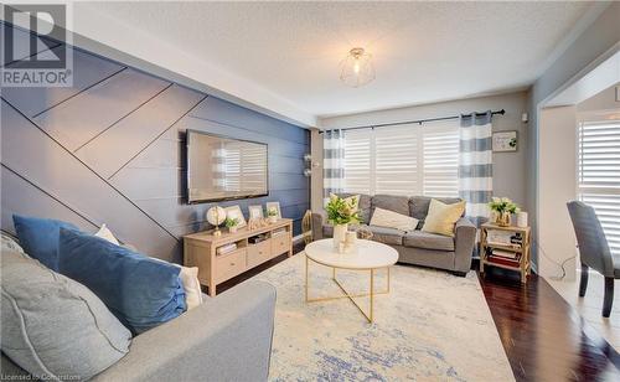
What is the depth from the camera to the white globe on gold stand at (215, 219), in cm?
274.0
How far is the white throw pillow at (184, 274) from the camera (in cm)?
113.6
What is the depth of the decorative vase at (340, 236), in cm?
236.7
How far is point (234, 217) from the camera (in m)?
3.047
